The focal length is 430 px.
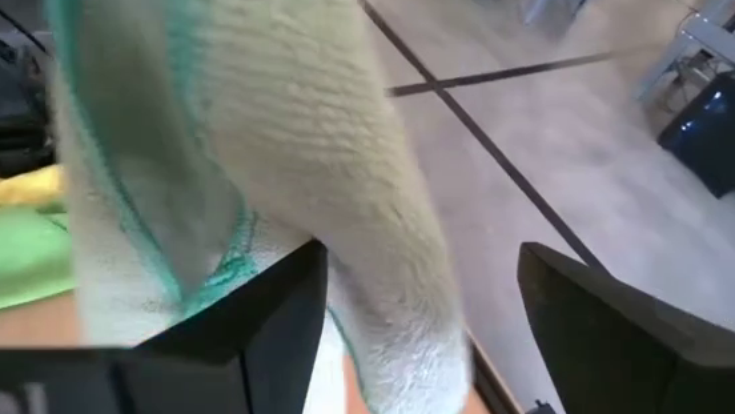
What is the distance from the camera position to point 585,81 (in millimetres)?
2692

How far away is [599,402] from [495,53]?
2.858 metres

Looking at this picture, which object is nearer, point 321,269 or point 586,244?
point 321,269

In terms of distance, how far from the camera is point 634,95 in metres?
2.736

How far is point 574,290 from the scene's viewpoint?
8.2 centimetres

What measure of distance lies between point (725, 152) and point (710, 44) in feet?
1.976

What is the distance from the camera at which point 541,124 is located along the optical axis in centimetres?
230.8

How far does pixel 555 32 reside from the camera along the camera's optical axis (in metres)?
3.007

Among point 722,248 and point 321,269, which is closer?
point 321,269

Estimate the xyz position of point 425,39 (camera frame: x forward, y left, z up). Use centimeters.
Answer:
(255.7, -34.9, 100.9)

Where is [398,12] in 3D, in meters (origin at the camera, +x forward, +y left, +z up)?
(2.677, -0.198, 1.226)

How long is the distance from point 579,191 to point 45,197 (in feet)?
6.900

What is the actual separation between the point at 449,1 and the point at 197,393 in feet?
10.717

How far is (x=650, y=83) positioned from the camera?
106.30 inches

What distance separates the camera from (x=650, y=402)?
61 millimetres

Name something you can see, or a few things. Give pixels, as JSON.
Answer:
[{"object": "towel", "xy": [269, 129]}]

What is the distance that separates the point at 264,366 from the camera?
7.4cm

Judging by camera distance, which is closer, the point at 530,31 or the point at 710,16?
the point at 710,16
